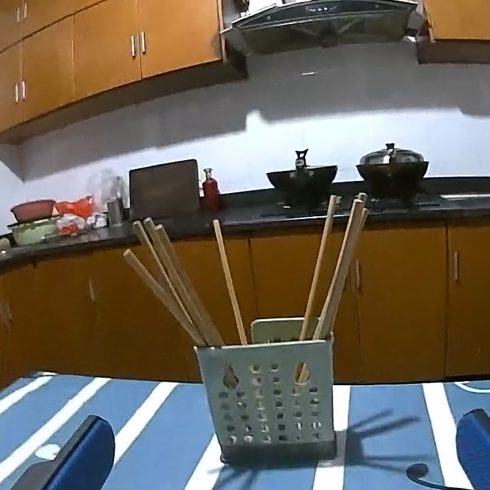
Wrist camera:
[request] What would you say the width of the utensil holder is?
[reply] 12.5 cm
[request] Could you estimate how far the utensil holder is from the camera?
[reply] 40.7 cm
